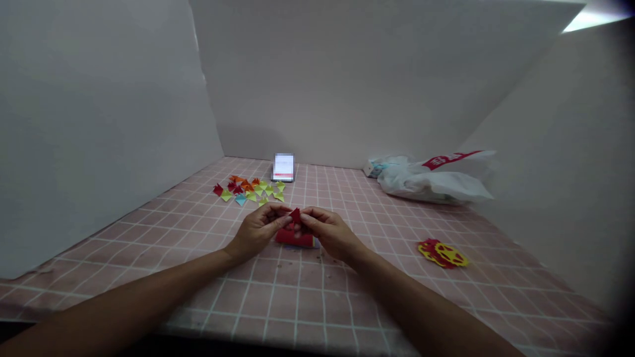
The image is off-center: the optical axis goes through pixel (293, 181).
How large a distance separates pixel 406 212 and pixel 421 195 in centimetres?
9.3

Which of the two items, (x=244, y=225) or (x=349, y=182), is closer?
(x=244, y=225)

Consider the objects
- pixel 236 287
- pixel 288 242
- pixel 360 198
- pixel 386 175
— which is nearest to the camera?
pixel 236 287

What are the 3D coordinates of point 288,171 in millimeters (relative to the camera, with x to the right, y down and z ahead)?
(-18, -49, 560)

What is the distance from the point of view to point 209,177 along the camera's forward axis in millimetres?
529

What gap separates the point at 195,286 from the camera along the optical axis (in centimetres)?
22.6

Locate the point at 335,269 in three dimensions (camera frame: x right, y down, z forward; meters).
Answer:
(0.074, 0.207, 0.274)

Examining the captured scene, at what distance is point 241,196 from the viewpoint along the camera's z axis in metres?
0.446

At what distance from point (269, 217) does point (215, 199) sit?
0.736 feet

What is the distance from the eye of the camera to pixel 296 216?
10.85 inches

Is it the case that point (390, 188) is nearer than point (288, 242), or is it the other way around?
point (288, 242)

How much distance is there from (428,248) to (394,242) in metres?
0.072

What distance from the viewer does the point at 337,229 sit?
0.251m

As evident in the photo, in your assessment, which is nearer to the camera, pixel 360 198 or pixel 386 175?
pixel 360 198

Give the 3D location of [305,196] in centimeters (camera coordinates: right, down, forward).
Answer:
(3.7, 6.0, 48.2)

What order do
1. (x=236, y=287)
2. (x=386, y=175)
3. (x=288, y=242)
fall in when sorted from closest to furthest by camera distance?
(x=236, y=287), (x=288, y=242), (x=386, y=175)

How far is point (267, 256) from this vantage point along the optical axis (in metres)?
0.290

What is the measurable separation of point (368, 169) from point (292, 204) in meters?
0.384

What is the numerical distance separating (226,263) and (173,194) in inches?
12.98

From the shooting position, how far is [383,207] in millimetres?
464

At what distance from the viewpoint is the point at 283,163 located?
0.584m

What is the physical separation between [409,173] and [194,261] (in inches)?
24.73

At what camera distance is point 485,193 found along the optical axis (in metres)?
0.405
